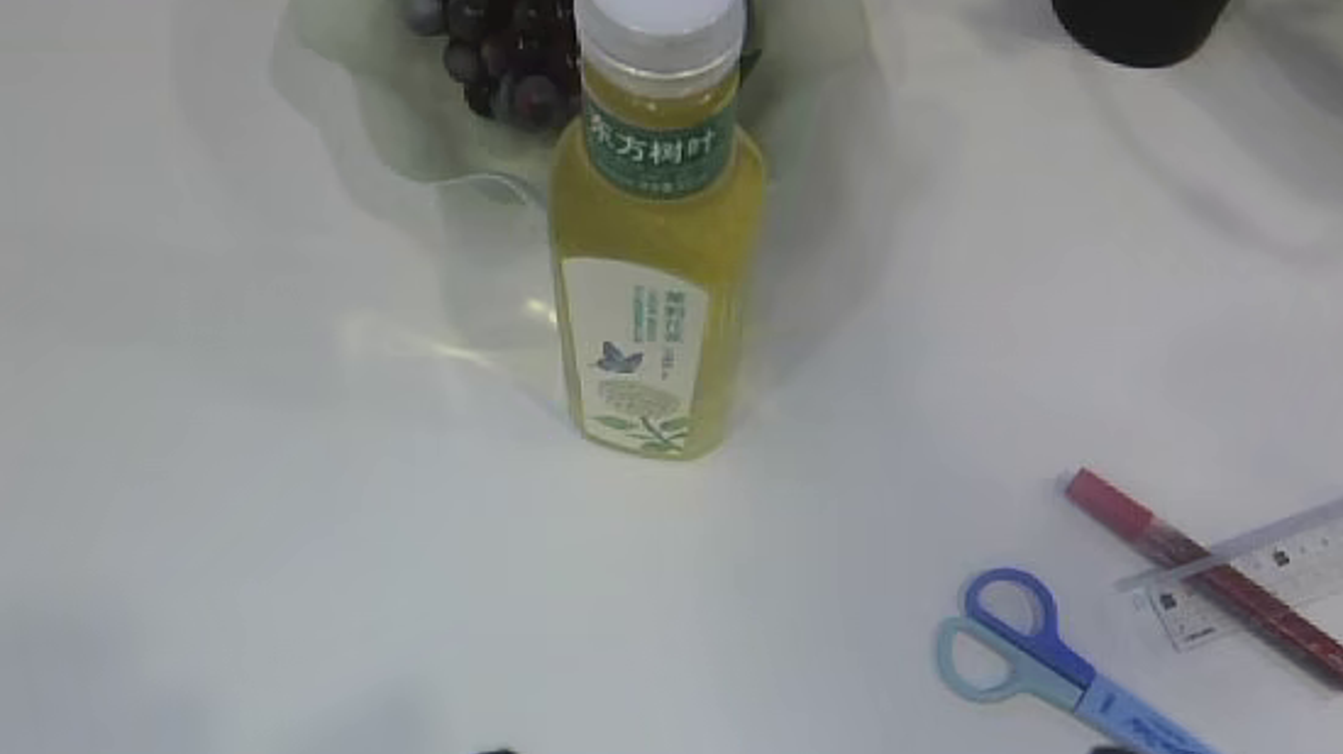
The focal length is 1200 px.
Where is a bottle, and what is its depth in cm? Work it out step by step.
Pixel: (660, 176)
Edges: (550, 214), (760, 214)
Apparent span = 760 − 550 = 210 px
True span ≈ 6.0 cm
Distance from the camera = focal length × true span ÷ apparent span = 1200 × 6.0 ÷ 210 = 34.3 cm
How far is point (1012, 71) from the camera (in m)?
0.552
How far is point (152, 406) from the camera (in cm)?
44.4
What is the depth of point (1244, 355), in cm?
50.5
